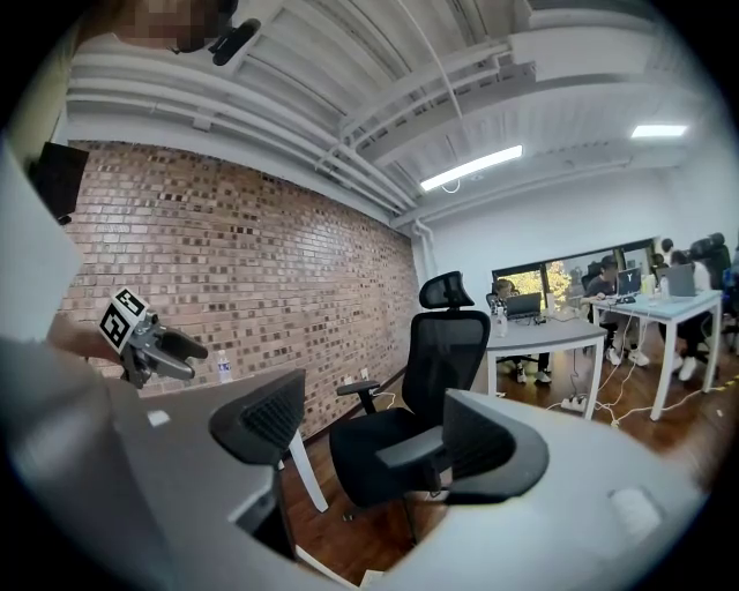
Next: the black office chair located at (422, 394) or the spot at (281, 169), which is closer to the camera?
black office chair located at (422, 394)
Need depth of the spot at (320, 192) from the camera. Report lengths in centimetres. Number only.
169.2
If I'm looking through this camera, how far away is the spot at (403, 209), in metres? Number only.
2.702
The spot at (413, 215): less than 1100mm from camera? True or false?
false
